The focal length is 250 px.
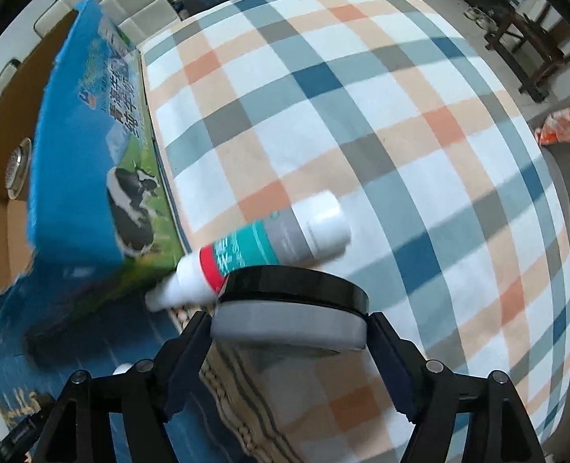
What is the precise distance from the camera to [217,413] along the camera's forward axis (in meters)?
0.133

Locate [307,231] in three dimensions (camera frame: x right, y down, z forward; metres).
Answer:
(0.012, 0.000, 0.129)

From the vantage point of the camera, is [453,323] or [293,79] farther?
[293,79]

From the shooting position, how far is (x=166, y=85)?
16.0cm

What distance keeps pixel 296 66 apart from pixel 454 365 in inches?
9.24

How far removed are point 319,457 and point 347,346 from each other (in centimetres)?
12.4

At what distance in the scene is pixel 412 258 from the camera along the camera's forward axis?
13.1 cm

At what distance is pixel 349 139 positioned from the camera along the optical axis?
0.463 feet

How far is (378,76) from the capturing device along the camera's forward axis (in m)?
0.143

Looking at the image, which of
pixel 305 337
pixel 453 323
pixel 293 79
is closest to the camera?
pixel 305 337

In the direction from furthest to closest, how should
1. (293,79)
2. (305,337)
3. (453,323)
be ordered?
1. (293,79)
2. (453,323)
3. (305,337)

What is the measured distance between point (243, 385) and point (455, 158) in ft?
0.669

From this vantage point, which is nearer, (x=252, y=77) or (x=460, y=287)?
(x=460, y=287)

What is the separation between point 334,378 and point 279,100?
180mm

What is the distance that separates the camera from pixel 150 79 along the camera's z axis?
0.162 metres

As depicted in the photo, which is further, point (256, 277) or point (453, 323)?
point (453, 323)

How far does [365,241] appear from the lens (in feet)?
0.442

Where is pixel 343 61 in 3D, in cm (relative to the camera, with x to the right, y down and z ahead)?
(4.2, -12.6, 14.7)

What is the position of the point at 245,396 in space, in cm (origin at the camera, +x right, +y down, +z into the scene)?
(-2.6, 10.6, 13.3)

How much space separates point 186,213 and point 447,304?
173 millimetres

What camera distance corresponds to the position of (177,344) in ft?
0.263

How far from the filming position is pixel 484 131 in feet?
0.435

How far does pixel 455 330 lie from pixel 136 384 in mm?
172
